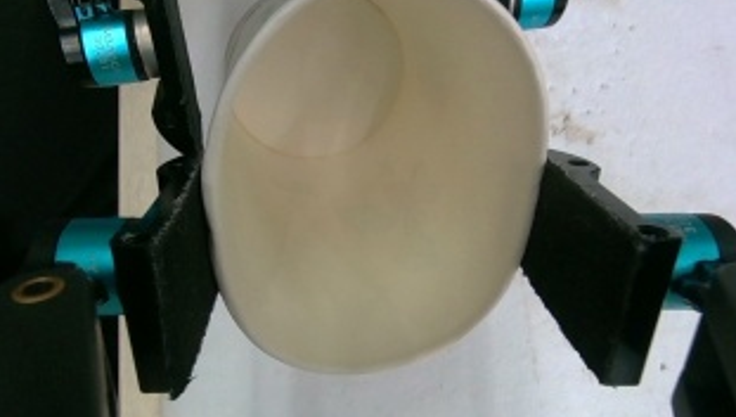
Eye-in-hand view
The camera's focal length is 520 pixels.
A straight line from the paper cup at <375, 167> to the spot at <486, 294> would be 5.6 centimeters long.
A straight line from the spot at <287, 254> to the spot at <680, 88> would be 22.1 centimeters long.
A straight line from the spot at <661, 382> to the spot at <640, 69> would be 14.0 centimeters long.
